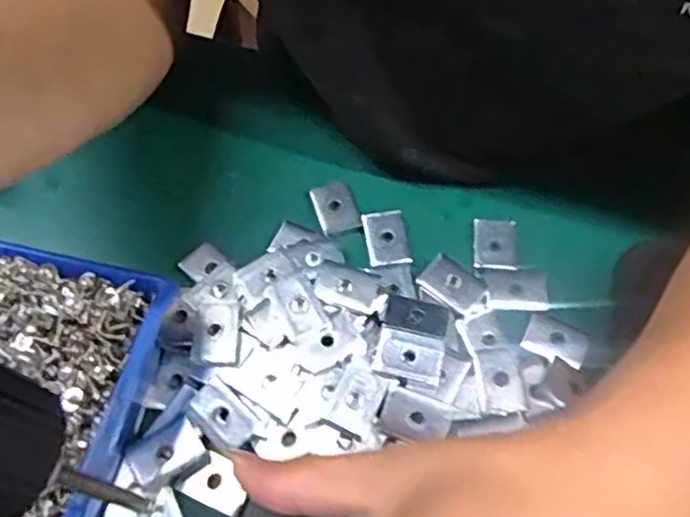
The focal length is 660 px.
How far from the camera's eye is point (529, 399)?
27.5 centimetres

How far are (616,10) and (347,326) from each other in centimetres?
15.7

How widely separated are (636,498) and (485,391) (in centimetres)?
9.8

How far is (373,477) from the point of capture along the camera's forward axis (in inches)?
7.85

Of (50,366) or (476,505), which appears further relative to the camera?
(50,366)

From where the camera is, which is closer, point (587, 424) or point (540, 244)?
point (587, 424)

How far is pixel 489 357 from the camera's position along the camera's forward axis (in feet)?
0.939

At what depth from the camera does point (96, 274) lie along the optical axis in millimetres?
267

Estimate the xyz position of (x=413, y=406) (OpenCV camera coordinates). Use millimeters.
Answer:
(28, 60, 271)

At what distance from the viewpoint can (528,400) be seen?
10.84 inches

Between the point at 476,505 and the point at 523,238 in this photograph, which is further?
the point at 523,238

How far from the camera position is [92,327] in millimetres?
257

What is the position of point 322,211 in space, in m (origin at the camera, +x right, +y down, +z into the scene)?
(-0.011, -0.023, 0.323)

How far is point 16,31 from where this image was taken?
0.663ft

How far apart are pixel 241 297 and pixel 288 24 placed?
0.388 ft

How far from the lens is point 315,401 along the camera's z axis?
27.4 centimetres

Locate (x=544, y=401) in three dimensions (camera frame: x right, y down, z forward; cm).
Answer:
(8.3, 6.0, 27.6)

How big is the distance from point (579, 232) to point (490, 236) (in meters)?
0.044

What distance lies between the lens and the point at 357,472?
7.97 inches

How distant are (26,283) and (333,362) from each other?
0.417 feet

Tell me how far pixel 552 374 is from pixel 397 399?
6.8 cm

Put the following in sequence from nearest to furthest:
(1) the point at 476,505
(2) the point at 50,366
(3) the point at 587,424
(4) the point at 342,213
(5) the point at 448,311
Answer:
(1) the point at 476,505 < (3) the point at 587,424 < (2) the point at 50,366 < (5) the point at 448,311 < (4) the point at 342,213

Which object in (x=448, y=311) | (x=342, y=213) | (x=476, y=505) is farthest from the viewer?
(x=342, y=213)
